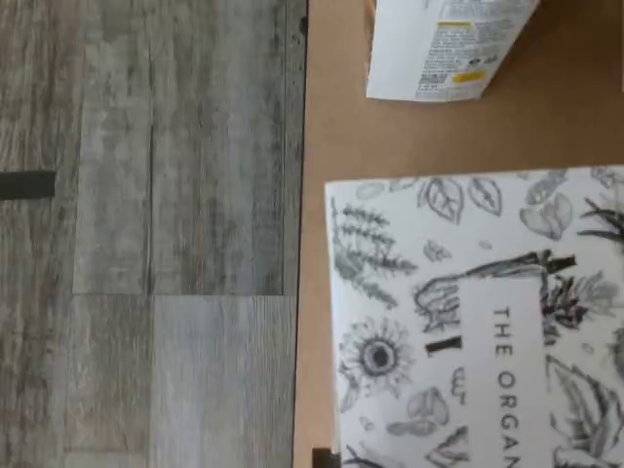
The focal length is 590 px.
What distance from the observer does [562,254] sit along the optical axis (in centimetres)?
11.3

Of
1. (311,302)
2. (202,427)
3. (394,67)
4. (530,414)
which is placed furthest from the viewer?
(202,427)

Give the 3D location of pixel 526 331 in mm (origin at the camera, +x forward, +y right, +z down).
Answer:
(110, 38, 16)

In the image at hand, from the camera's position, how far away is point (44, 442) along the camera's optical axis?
1.209ft

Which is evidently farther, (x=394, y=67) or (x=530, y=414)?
(x=394, y=67)

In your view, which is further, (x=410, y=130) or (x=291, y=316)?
(x=291, y=316)

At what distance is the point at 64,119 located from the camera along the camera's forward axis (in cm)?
39.0

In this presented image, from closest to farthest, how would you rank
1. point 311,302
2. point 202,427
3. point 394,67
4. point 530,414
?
point 530,414 → point 394,67 → point 311,302 → point 202,427

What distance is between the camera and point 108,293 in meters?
0.376

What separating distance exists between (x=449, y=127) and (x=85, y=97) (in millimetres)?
242

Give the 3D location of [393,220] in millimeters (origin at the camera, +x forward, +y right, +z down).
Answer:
(115, 14, -5)

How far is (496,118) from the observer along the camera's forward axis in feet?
0.987

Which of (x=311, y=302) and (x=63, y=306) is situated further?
(x=63, y=306)

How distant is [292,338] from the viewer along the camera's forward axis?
36.9 centimetres

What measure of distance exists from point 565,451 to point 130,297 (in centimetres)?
31.6

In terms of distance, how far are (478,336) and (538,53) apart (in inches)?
9.37

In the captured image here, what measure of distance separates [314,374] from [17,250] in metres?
0.222

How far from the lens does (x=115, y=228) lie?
14.98 inches

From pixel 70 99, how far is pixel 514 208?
1.161ft

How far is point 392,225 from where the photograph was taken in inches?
4.53

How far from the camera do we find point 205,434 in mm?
365

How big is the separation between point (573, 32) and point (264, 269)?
0.218m

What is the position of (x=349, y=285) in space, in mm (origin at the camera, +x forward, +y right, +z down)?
(114, 6, 8)
